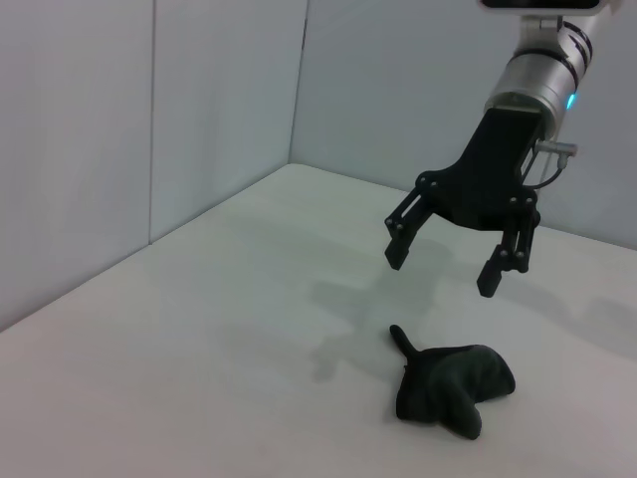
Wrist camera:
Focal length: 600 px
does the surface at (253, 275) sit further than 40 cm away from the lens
Yes
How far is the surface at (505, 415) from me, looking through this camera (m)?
Depth: 0.506 m.
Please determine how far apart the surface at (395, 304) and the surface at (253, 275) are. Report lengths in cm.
approx 15.6 cm
